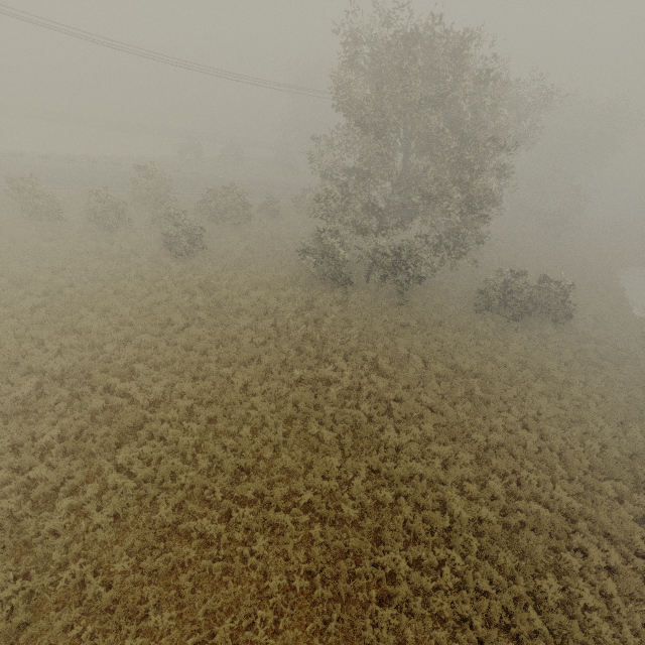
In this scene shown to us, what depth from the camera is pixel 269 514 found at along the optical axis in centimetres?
948

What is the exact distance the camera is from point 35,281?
17203 millimetres

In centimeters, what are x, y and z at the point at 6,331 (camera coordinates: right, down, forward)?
(-1356, 37, 1384)

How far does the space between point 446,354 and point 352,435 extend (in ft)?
27.1

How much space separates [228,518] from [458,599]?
6.80 m

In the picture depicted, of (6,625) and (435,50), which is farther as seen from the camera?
(435,50)

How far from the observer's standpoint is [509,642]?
8477 millimetres

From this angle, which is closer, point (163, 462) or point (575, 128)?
point (163, 462)

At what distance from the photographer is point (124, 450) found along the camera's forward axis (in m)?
10.3

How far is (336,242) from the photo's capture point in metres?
19.4

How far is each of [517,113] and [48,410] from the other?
3327 cm

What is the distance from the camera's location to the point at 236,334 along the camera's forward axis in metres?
16.4

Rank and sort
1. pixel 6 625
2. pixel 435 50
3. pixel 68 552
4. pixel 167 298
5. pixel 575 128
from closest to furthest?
pixel 6 625
pixel 68 552
pixel 435 50
pixel 167 298
pixel 575 128

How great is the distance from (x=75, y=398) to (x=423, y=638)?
1343 centimetres

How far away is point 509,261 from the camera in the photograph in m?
32.7

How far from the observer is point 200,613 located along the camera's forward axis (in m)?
7.70

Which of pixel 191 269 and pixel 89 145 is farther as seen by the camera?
pixel 89 145

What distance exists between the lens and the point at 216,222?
1083 inches

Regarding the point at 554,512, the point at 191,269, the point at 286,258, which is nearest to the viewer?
the point at 554,512

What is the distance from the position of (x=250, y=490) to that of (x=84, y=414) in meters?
6.62
